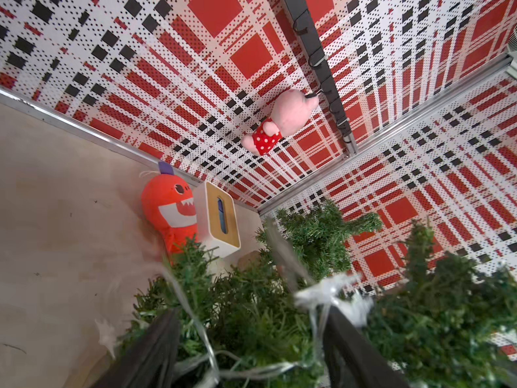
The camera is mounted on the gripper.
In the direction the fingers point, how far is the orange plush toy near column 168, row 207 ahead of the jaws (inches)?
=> 12.0 in
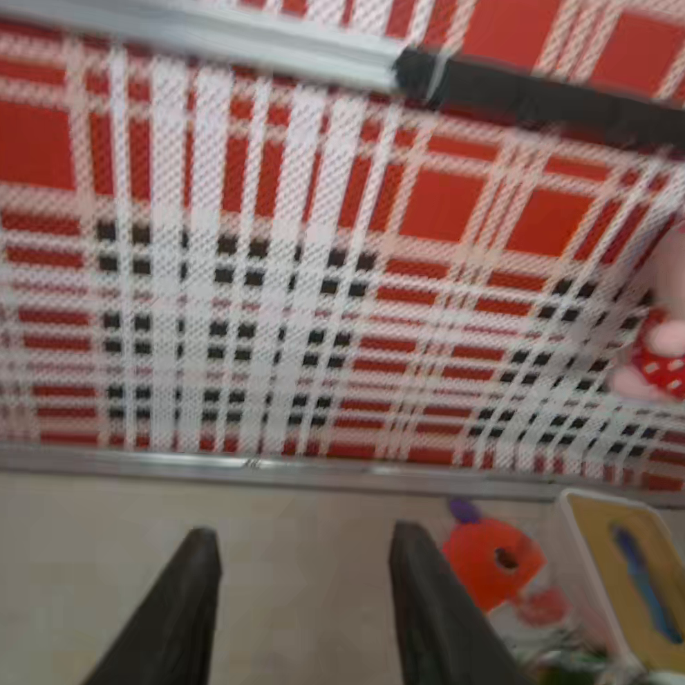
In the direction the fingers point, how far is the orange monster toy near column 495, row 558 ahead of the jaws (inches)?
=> 8.6 in
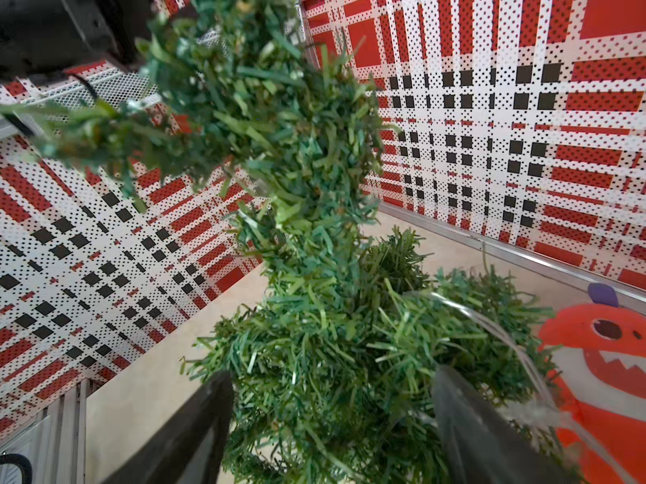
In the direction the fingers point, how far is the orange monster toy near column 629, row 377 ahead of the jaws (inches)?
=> 4.4 in
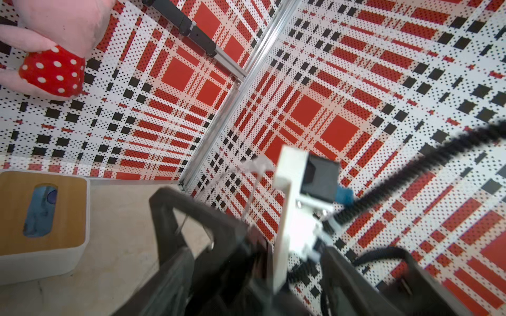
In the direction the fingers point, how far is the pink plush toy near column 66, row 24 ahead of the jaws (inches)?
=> 9.7 in
